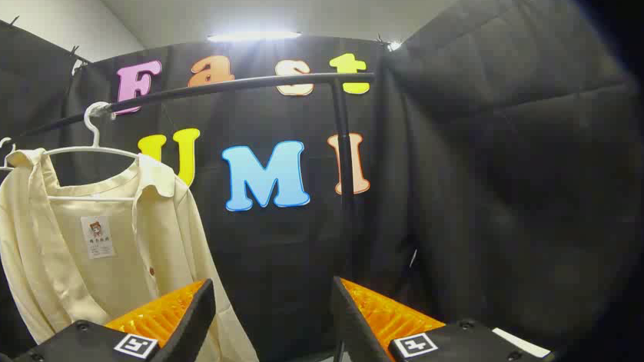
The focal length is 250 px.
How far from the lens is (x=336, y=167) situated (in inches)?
40.88

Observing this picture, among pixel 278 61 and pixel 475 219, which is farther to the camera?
pixel 278 61

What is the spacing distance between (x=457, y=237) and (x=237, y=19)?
274.1cm

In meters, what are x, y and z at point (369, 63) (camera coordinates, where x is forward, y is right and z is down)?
(1.151, 0.278, -0.695)

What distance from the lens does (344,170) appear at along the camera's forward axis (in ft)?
1.081

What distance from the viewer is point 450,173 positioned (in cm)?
84.5

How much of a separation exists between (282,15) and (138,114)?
2.037m

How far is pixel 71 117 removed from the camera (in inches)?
9.78

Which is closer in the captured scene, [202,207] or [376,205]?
[202,207]

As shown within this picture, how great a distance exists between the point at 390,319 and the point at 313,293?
99.0 centimetres

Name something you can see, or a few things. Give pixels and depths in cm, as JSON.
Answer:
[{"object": "cream shirt", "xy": [103, 250], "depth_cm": 26.6}]

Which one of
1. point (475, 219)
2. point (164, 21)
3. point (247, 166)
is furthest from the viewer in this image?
point (164, 21)

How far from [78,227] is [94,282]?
0.115 metres

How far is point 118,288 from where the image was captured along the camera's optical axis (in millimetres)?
274

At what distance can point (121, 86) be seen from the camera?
0.781m

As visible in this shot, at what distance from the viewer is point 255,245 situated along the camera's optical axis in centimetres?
90.0

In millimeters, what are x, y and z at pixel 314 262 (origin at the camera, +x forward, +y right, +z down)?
(972, -20, 383)

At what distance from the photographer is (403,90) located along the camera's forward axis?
1065 mm
